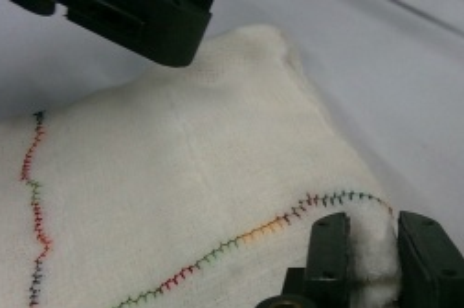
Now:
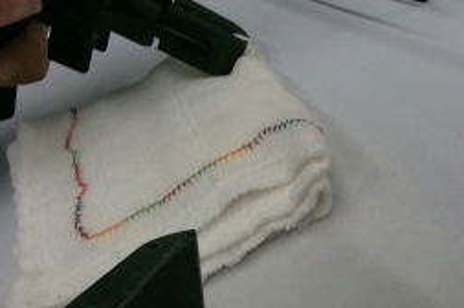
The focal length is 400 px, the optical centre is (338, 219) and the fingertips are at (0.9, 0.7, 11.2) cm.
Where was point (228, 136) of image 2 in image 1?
[255, 199]
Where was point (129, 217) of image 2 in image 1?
out of view
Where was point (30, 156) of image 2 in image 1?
out of view
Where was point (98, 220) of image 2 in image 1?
[63, 307]
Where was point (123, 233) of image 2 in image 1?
out of view
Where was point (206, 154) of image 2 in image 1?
[223, 224]
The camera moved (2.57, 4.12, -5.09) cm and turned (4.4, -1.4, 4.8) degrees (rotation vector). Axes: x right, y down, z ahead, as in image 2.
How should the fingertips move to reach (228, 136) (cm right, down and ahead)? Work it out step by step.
Match in image 1: (255, 199)
Lens distortion: small
With the camera's turn undone = (255, 199) rotated by (-4.4, 1.4, -4.8) degrees = (265, 236)
Shift in y = 236 - 136 = 100 px
Pixels from centre = 236 - 219 = 17 px
Depth = (focal length * move down - pixels from centre * move ahead) / shift = (400 * 4.12 - 17 * (-5.09)) / 100 = (1648 - (-86.53)) / 100 = 1734.53 / 100 = 17.3 cm
Right of the camera = (x - centre x) * depth / focal length = (228 - 338) * 17.3 / 400 = -4.8 cm
Down from the camera = (y - centre y) * depth / focal length = (136 - 219) * 17.3 / 400 = -3.6 cm
From the fingertips = (right, down, depth) - fingertips = (-4.8, -3.6, 17.3) - (0.9, 0.7, 11.2) = (-5.7, -4.3, 6.1) cm
Between the fingers? no
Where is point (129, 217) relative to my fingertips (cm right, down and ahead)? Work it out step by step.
Match in image 1: out of view, so can't triangulate
Estimated depth ~ 16.4 cm
Right of the camera = (x - centre x) * depth / focal length = (129 - 338) * 16.4 / 400 = -8.6 cm
Down from the camera = (y - centre y) * depth / focal length = (217 - 219) * 16.4 / 400 = -0.1 cm
From the fingertips = (right, down, depth) - fingertips = (-8.6, -0.1, 16.4) - (0.9, 0.7, 11.2) = (-9.5, -0.8, 5.2) cm
Between the fingers? no
